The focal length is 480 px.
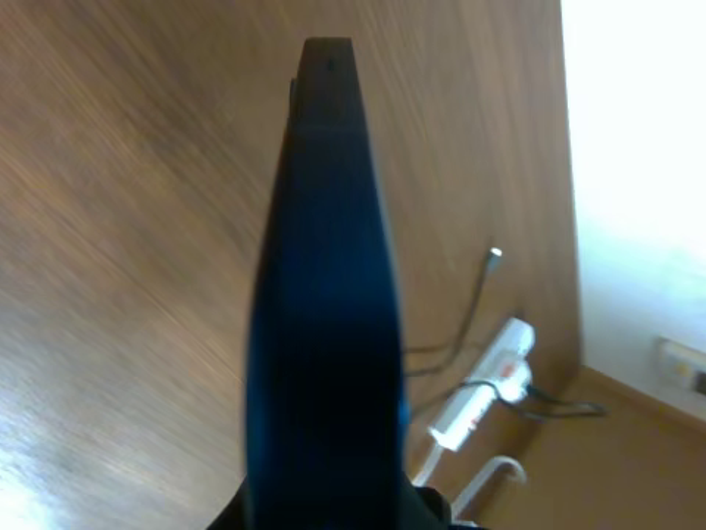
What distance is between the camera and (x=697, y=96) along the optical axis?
48.0cm

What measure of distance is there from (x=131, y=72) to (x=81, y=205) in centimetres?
7.5

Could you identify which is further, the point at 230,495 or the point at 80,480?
the point at 230,495

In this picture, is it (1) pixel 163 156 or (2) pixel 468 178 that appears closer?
(1) pixel 163 156

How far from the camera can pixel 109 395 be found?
300 millimetres

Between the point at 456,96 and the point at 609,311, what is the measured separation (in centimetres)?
59.1

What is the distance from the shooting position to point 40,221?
23.8cm

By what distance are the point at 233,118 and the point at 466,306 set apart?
1.289ft

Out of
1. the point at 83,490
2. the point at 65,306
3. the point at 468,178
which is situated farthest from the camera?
the point at 468,178

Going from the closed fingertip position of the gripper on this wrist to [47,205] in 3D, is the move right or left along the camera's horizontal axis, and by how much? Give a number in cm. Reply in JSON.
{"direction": "left", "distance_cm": 15.3}

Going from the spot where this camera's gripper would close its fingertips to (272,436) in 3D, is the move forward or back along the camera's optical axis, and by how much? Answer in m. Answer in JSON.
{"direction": "back", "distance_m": 0.050}

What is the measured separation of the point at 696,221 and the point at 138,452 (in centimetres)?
65.0

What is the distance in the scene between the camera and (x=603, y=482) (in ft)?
3.008

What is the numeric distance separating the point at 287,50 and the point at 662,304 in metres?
0.707

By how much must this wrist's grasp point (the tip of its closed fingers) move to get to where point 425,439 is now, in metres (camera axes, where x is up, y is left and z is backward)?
(-0.200, -0.102, -0.550)

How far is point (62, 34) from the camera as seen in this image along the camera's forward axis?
219 millimetres

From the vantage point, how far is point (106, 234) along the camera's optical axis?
10.41 inches

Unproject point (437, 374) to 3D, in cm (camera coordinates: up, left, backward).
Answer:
(-13.7, -10.5, -60.3)

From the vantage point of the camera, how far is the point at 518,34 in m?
0.471

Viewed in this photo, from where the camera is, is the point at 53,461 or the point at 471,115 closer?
the point at 53,461

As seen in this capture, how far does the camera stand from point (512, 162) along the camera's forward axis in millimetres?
548

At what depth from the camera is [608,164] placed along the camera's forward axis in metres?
0.613

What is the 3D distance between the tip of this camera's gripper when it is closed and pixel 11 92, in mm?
224

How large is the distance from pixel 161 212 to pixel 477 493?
818 mm

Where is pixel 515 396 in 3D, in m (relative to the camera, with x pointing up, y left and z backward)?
(-0.179, -0.220, -0.659)

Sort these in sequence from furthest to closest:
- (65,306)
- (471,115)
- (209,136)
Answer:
(471,115), (209,136), (65,306)

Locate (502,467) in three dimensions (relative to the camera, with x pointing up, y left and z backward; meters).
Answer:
(-0.384, -0.283, -0.917)
